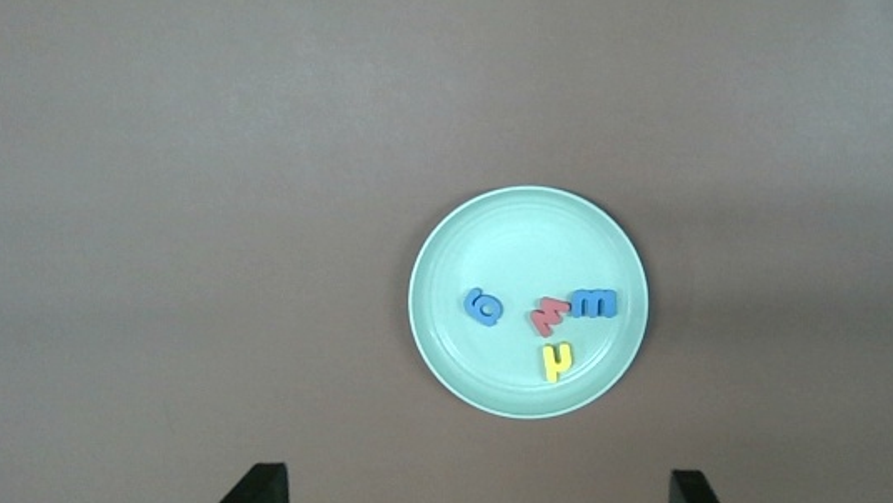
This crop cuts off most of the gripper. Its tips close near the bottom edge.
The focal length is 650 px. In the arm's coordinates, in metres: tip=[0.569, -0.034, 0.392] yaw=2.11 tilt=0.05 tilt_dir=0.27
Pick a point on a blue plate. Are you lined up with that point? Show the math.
Blue plate: pixel (522, 245)
Where the gripper would land: (515, 268)
Error right in the picture ≈ 0.006 m
Error up in the picture ≈ 0.020 m
Picture right, in the arm's axes = (cos(yaw), sin(yaw)) = (cos(2.11), sin(2.11)) = (-0.513, 0.858)
Picture up, in the arm's axes = (-sin(yaw), cos(yaw)) = (-0.858, -0.513)
Move = error right · picture right + error up · picture up = 0.006 · (-0.513, 0.858) + 0.020 · (-0.858, -0.513) = (-0.020, -0.005) m
New position = tip + move = (0.569, -0.034) + (-0.020, -0.005) = (0.549, -0.039) m
Length of the move = √((-0.020)² + (-0.005)²) = 0.021 m
Lined up (within 0.02 m)? 0.021 ≥ 0.02, so no
